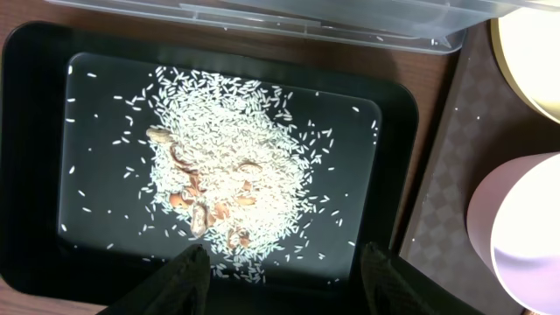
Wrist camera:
wrist-cam gripper alignment to the black tray at <88, 278> - 15.1 centimeters to the left, 11.0 centimeters down
the yellow plate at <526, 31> L-R distance from jaws - 18.3 centimeters to the right
the black tray at <88, 278> forward distance from tips along the gripper's axis - 8.5 centimeters
forward distance from fingertips along the gripper's axis to the yellow plate - 16.0 centimeters
